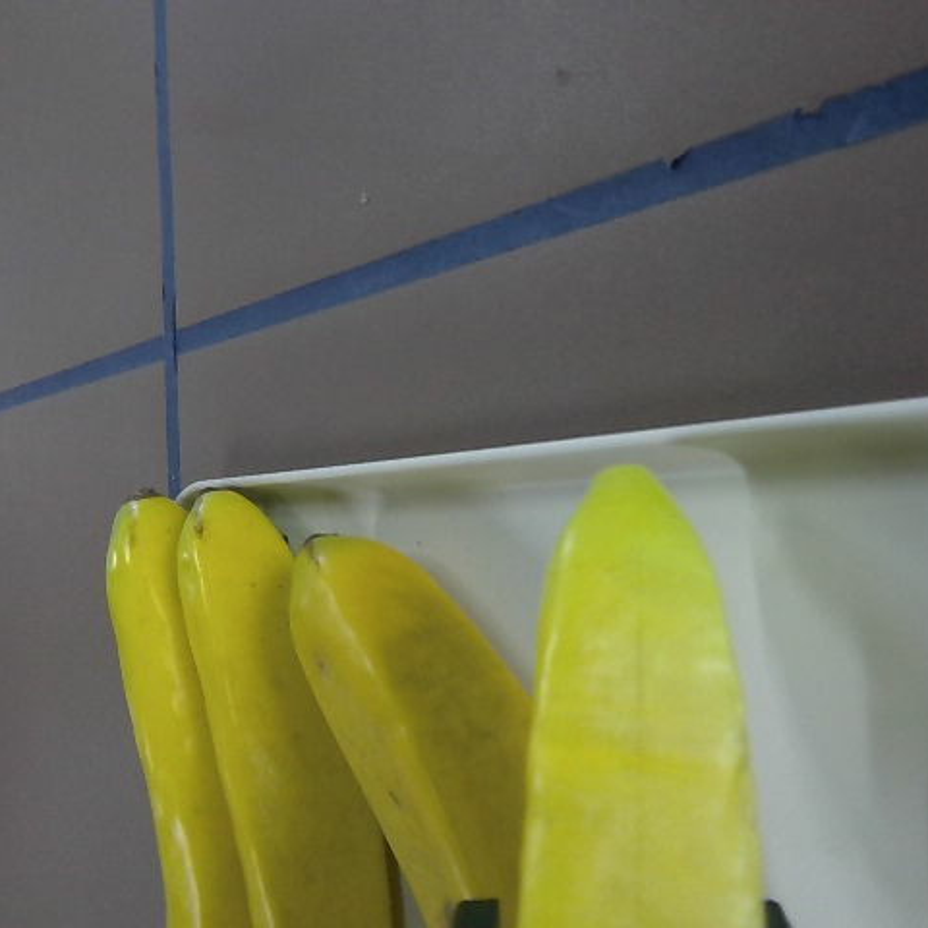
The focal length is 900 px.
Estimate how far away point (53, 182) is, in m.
0.433
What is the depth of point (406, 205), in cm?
25.6
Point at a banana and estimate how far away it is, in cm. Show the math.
Pixel: (426, 706)
Edges: (350, 762), (517, 681)
Size in pixels = sqrt((517 - 350)^2 + (762 - 681)^2) = 186 px
True size ≈ 4.5 cm
Distance from the camera = focal length * true size / size in pixels = 900 * 4.5 / 186 = 21.8 cm
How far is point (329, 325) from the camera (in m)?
0.281
